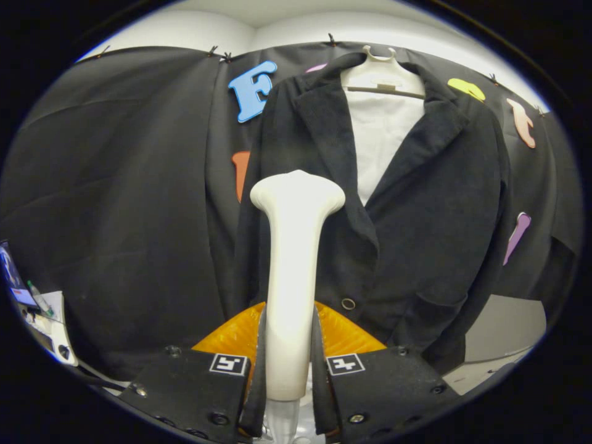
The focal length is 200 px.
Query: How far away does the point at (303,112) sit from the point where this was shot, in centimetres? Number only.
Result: 23.3
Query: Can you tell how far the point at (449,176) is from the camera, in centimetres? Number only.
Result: 18.6
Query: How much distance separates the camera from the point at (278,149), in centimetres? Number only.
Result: 28.1
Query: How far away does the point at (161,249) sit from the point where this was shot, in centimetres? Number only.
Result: 71.7
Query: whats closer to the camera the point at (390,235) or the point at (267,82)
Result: point at (390,235)
